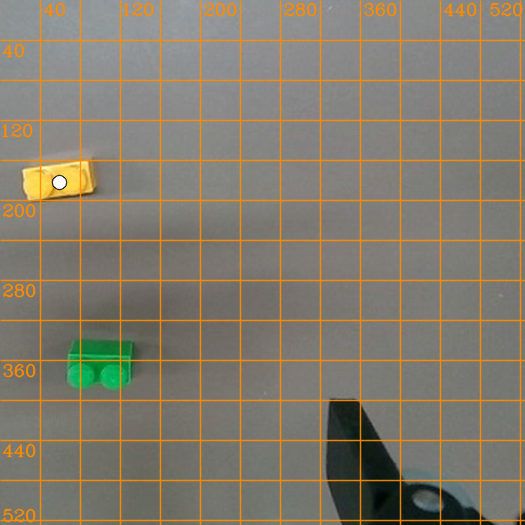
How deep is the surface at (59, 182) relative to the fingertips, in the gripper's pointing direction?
Roughly 0.400 meters
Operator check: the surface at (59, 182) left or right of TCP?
Left
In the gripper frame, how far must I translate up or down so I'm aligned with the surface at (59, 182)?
Up 0.028 meters
